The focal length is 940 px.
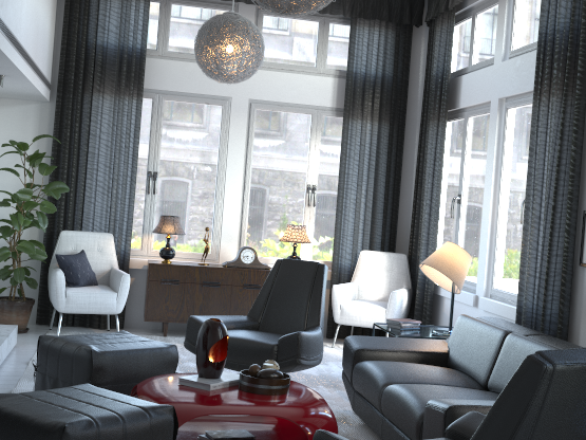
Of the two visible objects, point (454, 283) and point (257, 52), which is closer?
point (454, 283)

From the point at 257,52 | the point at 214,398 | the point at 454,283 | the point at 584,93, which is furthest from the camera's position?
the point at 257,52

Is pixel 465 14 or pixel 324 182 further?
pixel 324 182

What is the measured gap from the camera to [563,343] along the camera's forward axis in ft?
14.9

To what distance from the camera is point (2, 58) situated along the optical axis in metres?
5.41

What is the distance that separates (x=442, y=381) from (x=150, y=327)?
4027 mm

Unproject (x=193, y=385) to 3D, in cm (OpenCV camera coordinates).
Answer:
(-46, 77, 440)

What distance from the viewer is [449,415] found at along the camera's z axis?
3756 millimetres

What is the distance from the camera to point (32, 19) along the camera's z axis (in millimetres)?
6333

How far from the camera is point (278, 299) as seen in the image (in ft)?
20.4

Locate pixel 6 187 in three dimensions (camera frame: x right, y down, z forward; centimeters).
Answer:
(-242, -27, 804)

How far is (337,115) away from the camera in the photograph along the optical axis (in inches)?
335

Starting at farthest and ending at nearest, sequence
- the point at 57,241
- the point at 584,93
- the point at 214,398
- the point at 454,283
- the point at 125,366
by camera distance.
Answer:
1. the point at 57,241
2. the point at 454,283
3. the point at 584,93
4. the point at 125,366
5. the point at 214,398

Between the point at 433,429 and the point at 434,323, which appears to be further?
the point at 434,323

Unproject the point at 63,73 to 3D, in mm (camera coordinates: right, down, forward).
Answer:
(-1929, -1235, 7983)

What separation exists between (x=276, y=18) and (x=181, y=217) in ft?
6.46

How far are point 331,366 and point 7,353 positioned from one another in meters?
2.28

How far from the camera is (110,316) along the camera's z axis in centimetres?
811

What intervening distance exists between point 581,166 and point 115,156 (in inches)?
162

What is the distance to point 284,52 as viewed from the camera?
27.7 feet

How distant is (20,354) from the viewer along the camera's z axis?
661cm

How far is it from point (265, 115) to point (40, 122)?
1933 millimetres

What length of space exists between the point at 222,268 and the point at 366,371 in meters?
3.08
